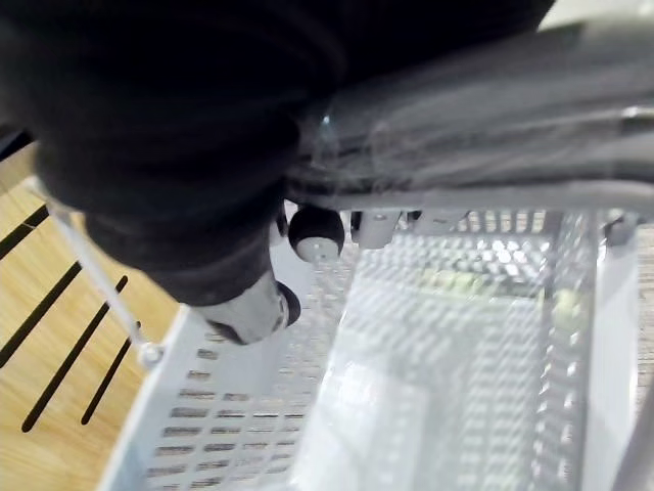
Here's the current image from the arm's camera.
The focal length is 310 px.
Give me the depth of the spot at pixel (168, 350). Roughly is fine. Say it as you would aloud. Answer: Sixteen centimetres.
How far is the spot at pixel (190, 366) from the spot at pixel (343, 170)? Roughly is fine. Say it as you would aloud. Answer: Fifteen centimetres.
Is the spot at pixel (485, 150) more remote from the camera than the spot at pixel (595, 469)? Answer: Nope.
